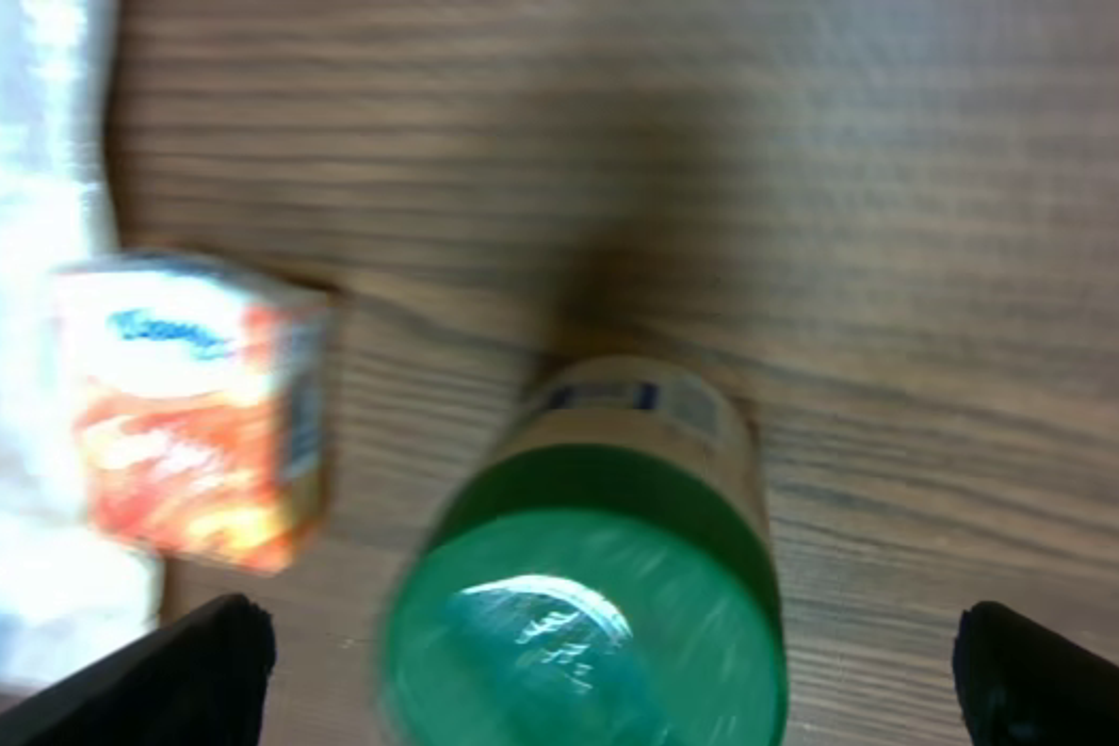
### To put the orange tissue pack dead centre, is aiming the camera a bit more to the right the correct fix?
A. yes B. no
B

### Were the photo reflected across its horizontal midline, where would the orange tissue pack end up, left or right?
A. left B. right
A

